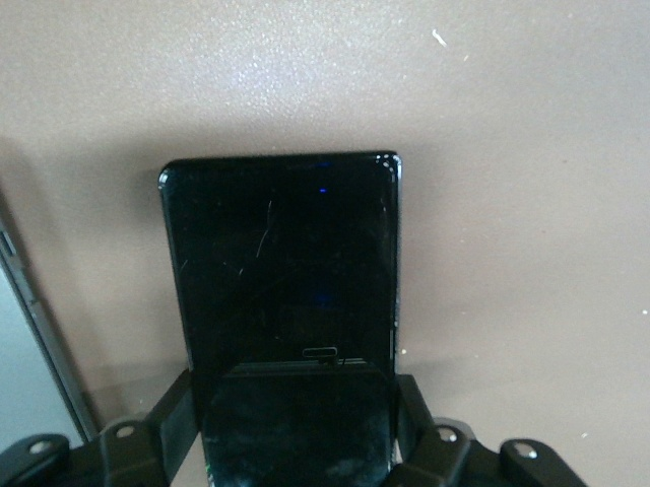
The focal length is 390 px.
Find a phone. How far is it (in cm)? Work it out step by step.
Location: (285, 240)
Opposite edges: (182, 319), (396, 319)
Size in pixels = 396 - 182 = 214 px
Real size ~ 6.7 cm
Distance = focal length * real size / size in pixels = 390 * 6.7 / 214 = 12.2 cm
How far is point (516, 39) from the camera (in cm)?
12.2
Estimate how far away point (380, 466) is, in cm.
13.8
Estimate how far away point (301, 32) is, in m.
0.12
